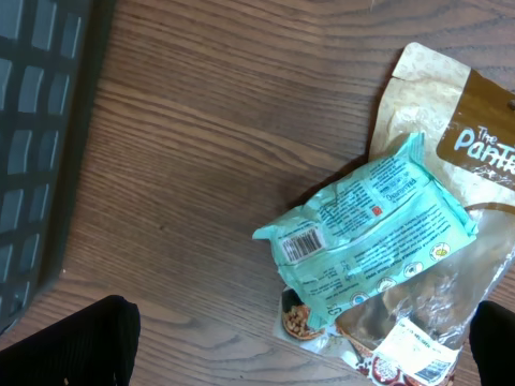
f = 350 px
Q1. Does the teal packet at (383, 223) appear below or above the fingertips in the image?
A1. Above

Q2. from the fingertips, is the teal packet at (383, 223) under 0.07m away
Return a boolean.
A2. False

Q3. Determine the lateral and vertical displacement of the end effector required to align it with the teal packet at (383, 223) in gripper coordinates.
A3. 0.052m to the right, 0.038m down

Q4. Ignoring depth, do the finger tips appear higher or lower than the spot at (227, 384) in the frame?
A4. Higher

